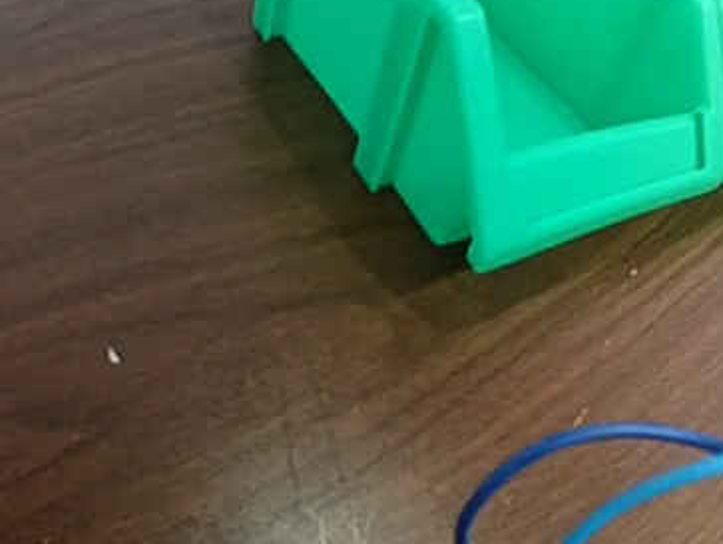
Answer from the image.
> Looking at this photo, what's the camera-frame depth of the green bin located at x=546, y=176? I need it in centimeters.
17.9 centimeters
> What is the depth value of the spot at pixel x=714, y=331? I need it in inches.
8.5 inches
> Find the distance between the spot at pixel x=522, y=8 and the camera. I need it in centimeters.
27.6 centimeters
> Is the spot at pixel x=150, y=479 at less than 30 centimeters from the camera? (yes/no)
yes
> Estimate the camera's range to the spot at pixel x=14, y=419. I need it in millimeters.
149 millimeters
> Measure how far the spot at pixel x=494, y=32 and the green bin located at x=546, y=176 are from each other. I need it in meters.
0.143 meters
